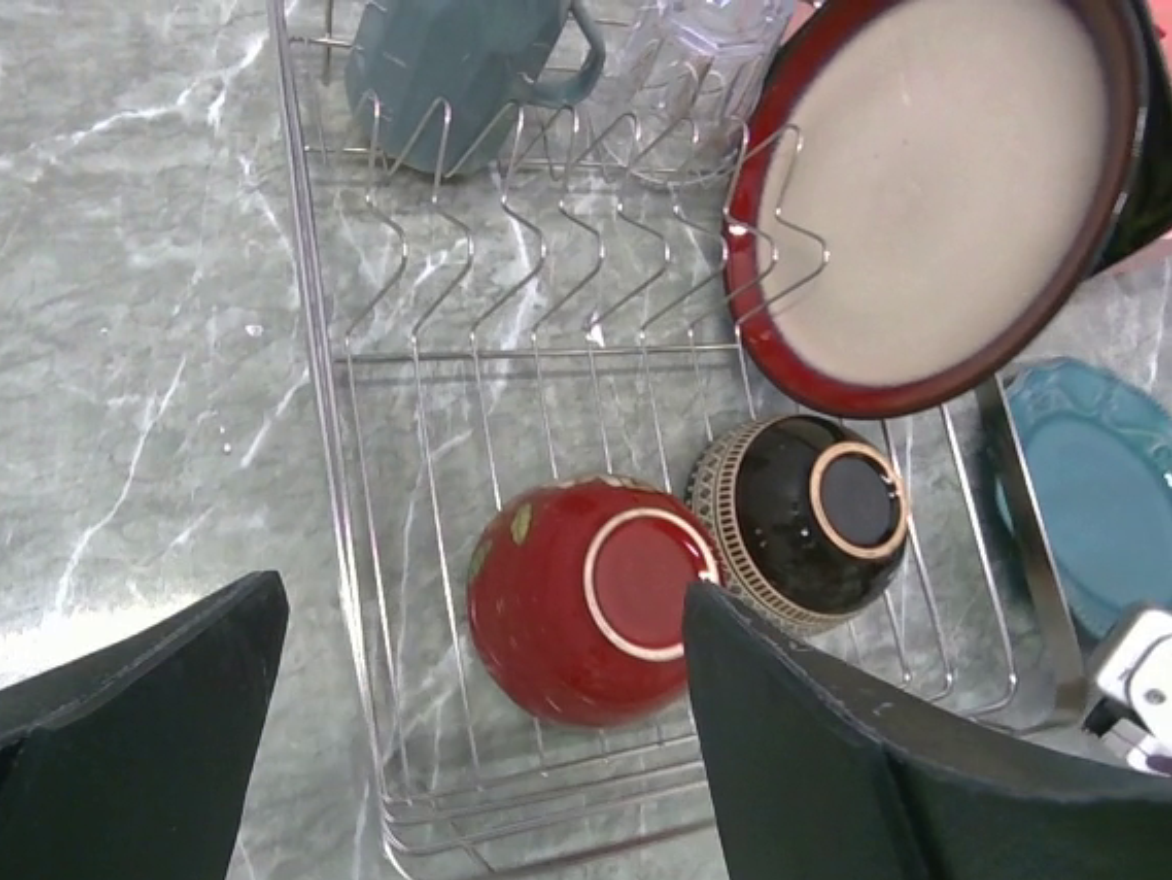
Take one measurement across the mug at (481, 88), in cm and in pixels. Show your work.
True span: about 12.3 cm
Endpoints: (347, 88), (592, 88)
Span in pixels = 592 - 347 = 245 px
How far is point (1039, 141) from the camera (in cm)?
31.9
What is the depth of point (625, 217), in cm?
46.3
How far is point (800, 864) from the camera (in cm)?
9.0
